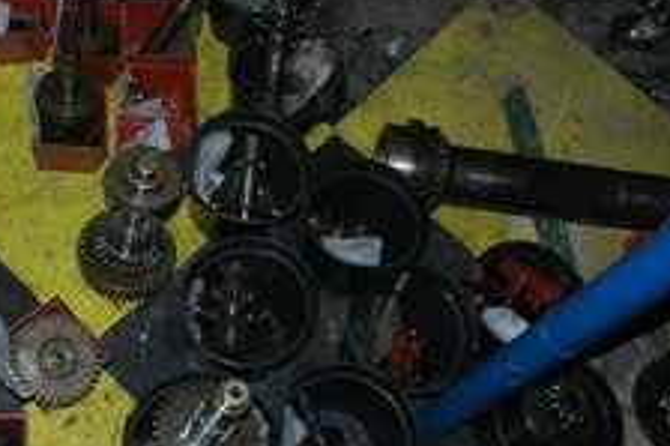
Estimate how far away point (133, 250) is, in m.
1.397
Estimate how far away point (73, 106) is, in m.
1.392
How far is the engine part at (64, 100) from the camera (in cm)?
144.4
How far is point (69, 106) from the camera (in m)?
1.392
